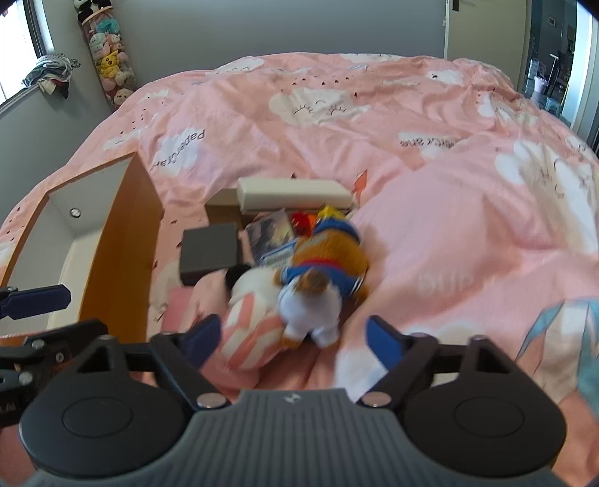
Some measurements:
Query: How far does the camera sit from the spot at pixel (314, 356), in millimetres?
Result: about 242 mm
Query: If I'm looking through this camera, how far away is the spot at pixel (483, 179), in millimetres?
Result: about 236 mm
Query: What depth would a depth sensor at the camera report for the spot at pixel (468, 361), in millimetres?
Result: about 67 mm
